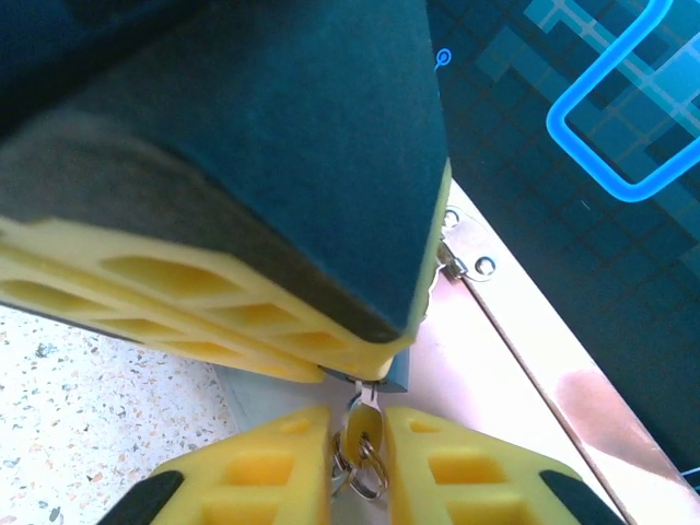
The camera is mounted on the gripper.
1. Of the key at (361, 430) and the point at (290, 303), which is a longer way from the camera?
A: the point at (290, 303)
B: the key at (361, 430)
B
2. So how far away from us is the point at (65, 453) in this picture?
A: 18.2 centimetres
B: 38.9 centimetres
A
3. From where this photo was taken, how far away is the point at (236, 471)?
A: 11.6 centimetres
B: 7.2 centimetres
B
